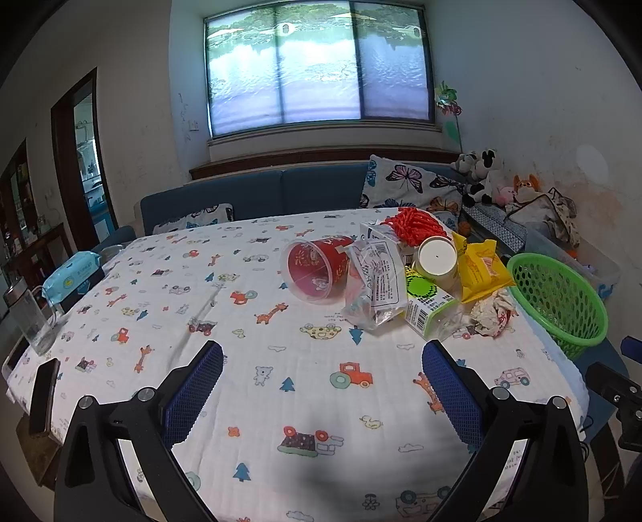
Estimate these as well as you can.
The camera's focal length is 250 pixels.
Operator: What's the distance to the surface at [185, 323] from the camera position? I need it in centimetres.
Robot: around 32.9 centimetres
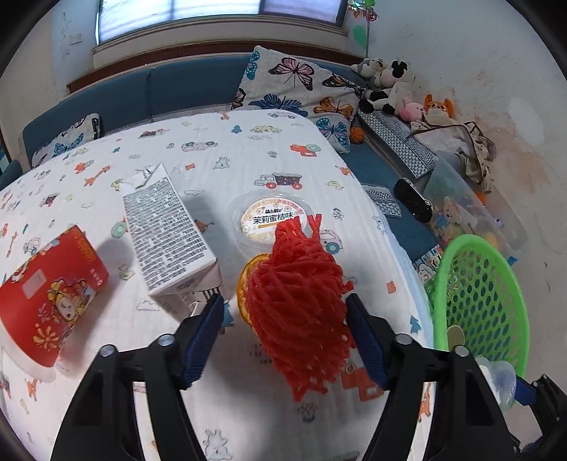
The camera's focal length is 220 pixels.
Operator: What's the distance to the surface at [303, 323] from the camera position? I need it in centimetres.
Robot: around 9.5 centimetres
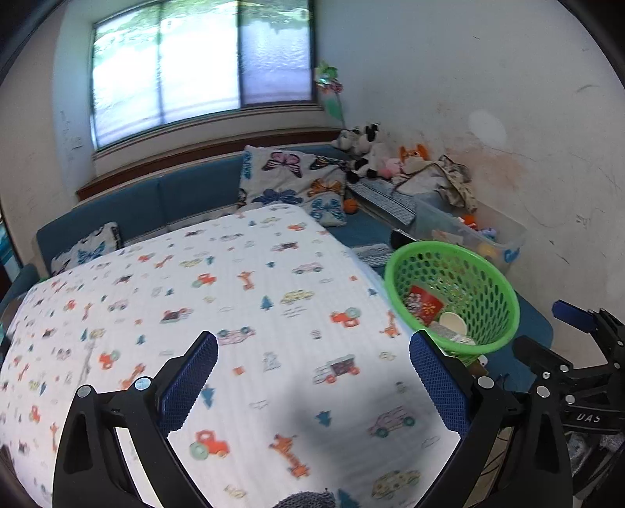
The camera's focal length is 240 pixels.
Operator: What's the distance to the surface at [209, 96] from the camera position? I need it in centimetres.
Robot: around 148.9 centimetres
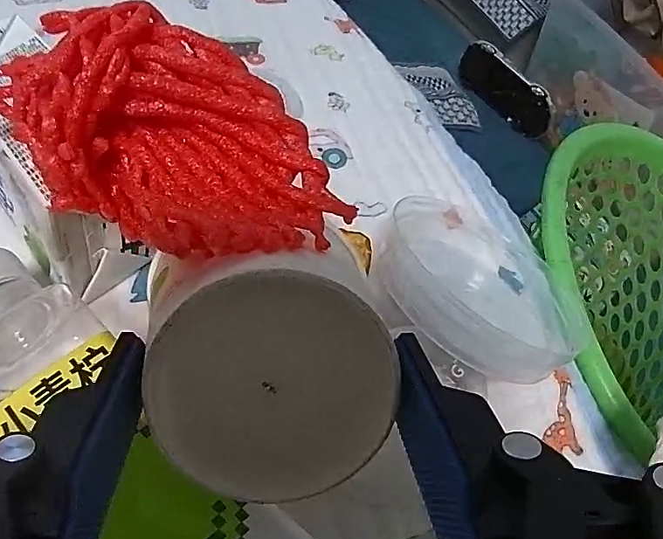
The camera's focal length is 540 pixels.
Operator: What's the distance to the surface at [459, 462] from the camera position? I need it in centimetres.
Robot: around 8.1 centimetres
